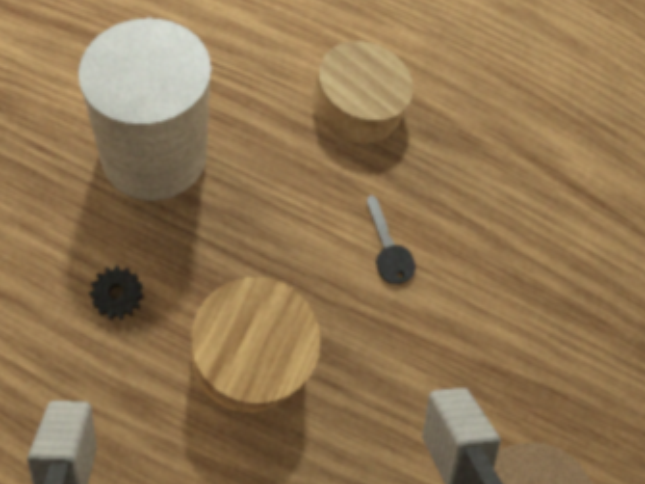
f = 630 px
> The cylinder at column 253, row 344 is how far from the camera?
26.9cm.
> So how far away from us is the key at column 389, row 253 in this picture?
33.7cm.
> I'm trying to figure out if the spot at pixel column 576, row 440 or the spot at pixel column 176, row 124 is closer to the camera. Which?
The spot at pixel column 176, row 124.
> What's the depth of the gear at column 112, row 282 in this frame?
29.9cm.
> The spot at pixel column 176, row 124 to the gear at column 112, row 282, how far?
8.9cm.
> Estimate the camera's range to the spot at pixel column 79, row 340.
29.2cm.
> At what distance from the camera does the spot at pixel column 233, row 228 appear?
32.9cm.
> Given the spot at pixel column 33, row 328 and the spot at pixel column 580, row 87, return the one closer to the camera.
The spot at pixel column 33, row 328.
